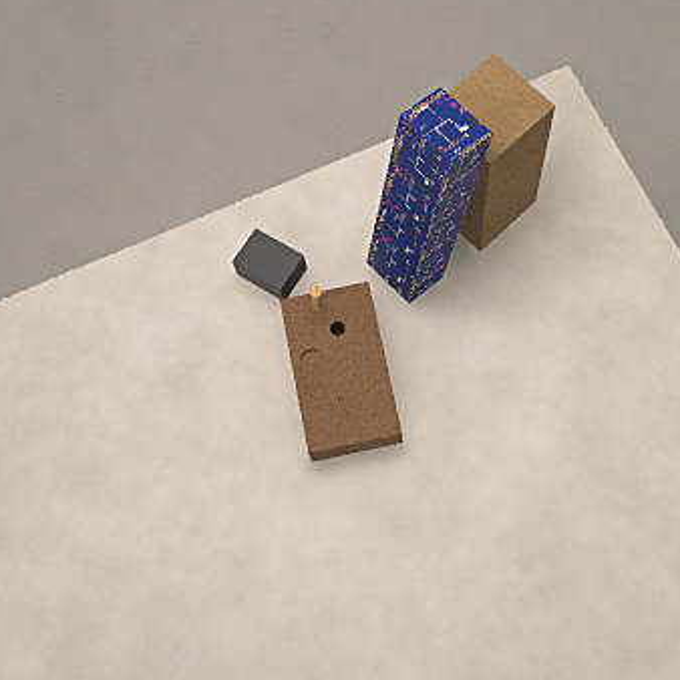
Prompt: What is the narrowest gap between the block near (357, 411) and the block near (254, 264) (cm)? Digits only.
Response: 1

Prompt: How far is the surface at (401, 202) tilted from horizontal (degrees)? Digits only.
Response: 77

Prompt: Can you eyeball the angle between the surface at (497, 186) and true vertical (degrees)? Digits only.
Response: 0

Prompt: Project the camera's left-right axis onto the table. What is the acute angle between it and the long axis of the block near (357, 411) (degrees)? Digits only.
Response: 79

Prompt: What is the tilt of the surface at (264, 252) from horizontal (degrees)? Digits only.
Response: 0

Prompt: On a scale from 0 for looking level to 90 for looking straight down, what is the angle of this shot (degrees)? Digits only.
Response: 71

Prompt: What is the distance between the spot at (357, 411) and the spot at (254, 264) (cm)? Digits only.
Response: 18

